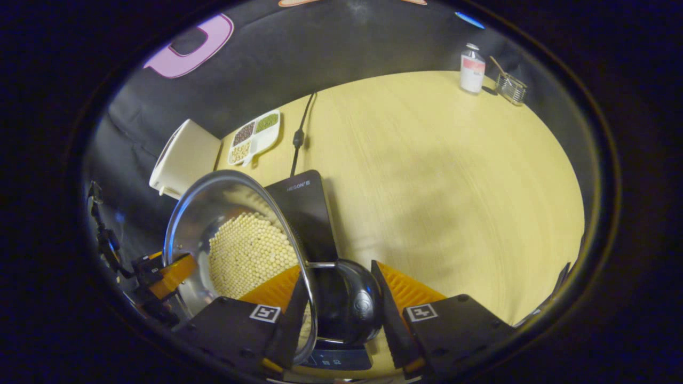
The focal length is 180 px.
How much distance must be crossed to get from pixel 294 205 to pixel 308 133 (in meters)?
0.205

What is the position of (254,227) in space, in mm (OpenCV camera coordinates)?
(-110, 45, 192)

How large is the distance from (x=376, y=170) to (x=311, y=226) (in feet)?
0.457

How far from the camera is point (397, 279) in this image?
0.108m

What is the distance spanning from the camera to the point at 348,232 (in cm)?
23.0

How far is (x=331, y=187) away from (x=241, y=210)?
5.40 inches

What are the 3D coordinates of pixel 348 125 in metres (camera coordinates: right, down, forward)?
(0.013, -0.155, 0.305)

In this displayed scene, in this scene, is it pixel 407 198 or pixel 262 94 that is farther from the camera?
pixel 262 94

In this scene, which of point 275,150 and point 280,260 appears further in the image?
point 275,150

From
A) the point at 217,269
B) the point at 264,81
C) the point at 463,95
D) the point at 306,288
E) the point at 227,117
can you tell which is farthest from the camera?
the point at 227,117

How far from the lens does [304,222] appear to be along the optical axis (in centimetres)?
18.6

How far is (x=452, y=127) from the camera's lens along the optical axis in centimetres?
24.3

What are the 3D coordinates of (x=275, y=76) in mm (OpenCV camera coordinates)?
(-166, -339, 302)

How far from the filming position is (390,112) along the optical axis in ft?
0.957

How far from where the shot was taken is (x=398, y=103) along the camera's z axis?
299mm

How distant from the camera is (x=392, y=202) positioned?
0.230 m

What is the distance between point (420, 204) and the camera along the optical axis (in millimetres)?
217

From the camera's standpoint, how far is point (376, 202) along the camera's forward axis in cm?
23.6

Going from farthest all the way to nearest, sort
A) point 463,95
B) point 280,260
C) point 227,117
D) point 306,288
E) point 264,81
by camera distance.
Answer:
point 227,117
point 264,81
point 463,95
point 280,260
point 306,288

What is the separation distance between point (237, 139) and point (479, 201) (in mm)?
531

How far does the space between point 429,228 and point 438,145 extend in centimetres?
15.3

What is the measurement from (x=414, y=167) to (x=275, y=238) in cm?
22.0

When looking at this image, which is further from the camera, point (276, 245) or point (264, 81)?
point (264, 81)
